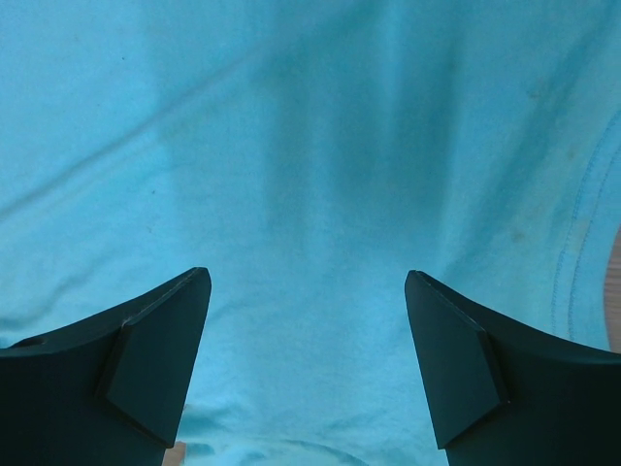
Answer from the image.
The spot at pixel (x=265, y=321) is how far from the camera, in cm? I'd estimate 23.8 centimetres.
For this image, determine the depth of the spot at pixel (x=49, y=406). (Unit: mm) It's about 61 millimetres away.
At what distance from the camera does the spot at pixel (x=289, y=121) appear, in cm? It's 18.5 centimetres away.
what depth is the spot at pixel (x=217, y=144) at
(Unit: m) About 0.200 metres from the camera.
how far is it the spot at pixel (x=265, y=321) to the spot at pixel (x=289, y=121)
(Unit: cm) approx 12.3 centimetres
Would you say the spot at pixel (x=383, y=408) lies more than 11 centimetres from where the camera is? Yes
